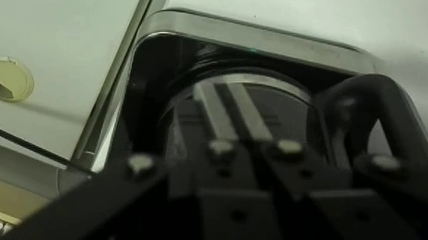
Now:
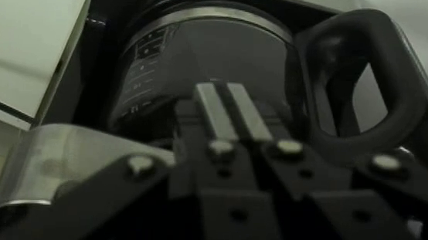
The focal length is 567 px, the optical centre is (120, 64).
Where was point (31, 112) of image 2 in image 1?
[67, 154]
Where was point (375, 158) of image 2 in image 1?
on the gripper
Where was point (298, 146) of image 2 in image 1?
on the gripper
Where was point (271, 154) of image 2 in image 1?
on the gripper
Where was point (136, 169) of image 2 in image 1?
on the gripper
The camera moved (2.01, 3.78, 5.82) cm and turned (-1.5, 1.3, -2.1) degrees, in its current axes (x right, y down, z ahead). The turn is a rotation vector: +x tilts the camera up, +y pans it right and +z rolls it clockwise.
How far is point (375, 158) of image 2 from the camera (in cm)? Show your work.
Match in image 1: it moves with the camera, so can't triangulate
Depth: about 12.5 cm
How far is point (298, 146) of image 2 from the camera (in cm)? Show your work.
Match in image 1: it moves with the camera, so can't triangulate
Depth: about 12.9 cm
